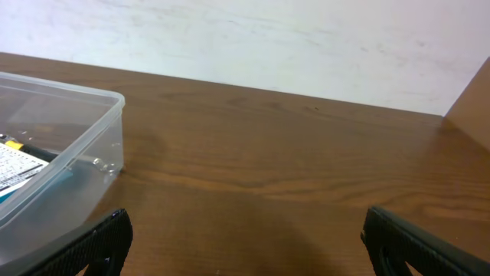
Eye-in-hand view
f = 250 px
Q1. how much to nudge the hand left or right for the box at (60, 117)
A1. Left: 8.8in

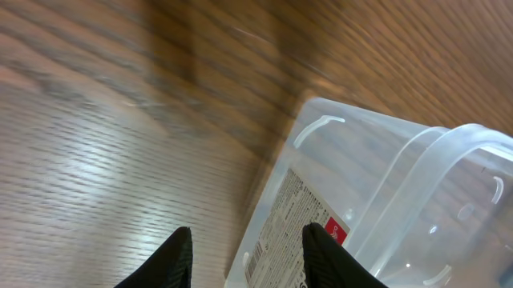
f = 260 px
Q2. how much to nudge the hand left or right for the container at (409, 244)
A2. Right: 6.1in

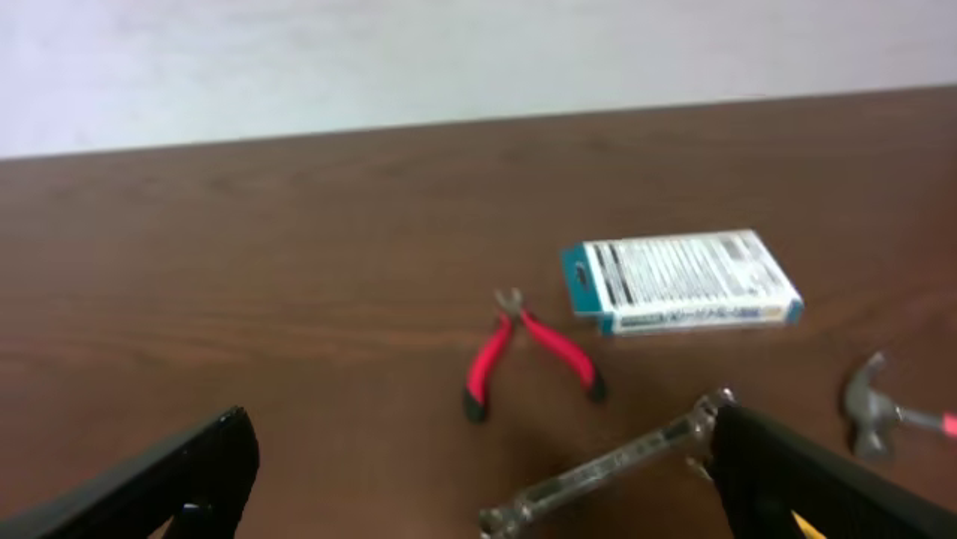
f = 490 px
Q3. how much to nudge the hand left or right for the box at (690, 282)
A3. Right: 5.8in

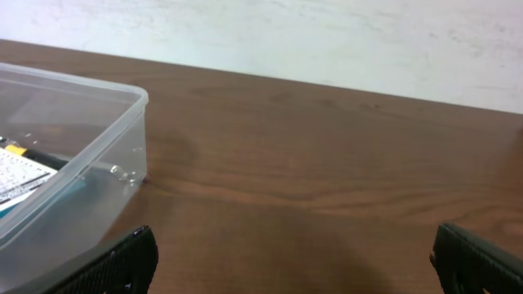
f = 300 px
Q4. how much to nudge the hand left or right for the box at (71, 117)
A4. Left: 8.8in

